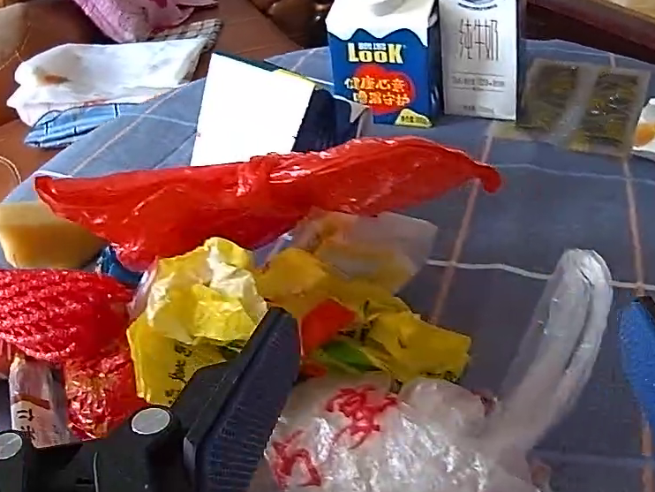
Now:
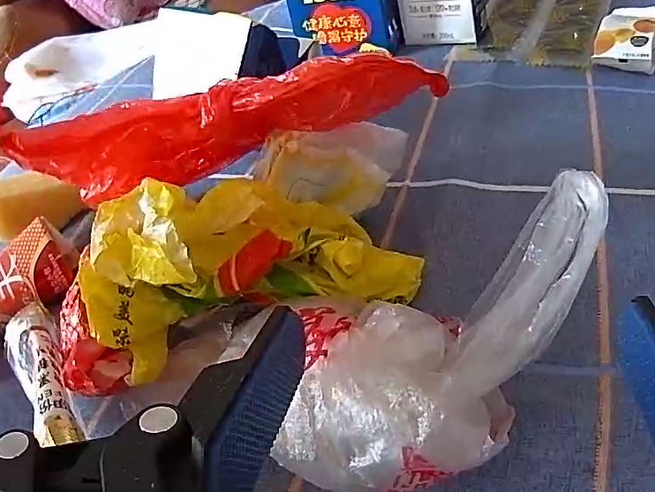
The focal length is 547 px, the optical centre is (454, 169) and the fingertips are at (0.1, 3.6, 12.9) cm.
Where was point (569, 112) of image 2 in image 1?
[610, 204]
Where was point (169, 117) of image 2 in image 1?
[206, 182]
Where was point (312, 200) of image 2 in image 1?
[358, 279]
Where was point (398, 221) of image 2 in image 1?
[446, 301]
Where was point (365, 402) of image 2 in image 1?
[423, 471]
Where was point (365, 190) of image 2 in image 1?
[399, 275]
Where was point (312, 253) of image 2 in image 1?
[367, 325]
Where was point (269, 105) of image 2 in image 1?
[307, 180]
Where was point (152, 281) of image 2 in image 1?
[219, 337]
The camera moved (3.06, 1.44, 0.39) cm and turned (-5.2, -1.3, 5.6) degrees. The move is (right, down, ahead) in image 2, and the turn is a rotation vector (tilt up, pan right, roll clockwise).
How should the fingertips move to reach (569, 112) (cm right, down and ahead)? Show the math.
In image 1: (610, 204)
Lens distortion: small
Corrected for the turn = (610, 204) rotated by (5.2, 1.3, -5.6) degrees = (624, 138)
Shift in x = 624 - 569 = 55 px
Pixels from centre = 624 - 454 = 170 px
Depth = (focal length * move right - pixels from centre * move ahead) / shift = (547 * 3.06 - 170 * 0.39) / 55 = (1673.82 - 66.3) / 55 = 1607.52 / 55 = 29.2 cm
Right of the camera ≈ 6.3 cm
Down from the camera ≈ -3.1 cm
Offset = (right, down, depth) - fingertips = (6.3, -3.1, 29.2) - (0.1, 3.6, 12.9) = (6.2, -6.7, 16.3) cm
Between the fingers? no
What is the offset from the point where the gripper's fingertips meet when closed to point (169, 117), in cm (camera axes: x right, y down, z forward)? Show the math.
In image 1: (206, 182)
Lens distortion: too large to triangulate
Estimated depth ≈ 16.7 cm
Right of the camera ≈ -9.7 cm
Down from the camera ≈ -1.8 cm
Offset = (right, down, depth) - fingertips = (-9.7, -1.8, 16.7) - (0.1, 3.6, 12.9) = (-9.8, -5.4, 3.8) cm
Between the fingers? no
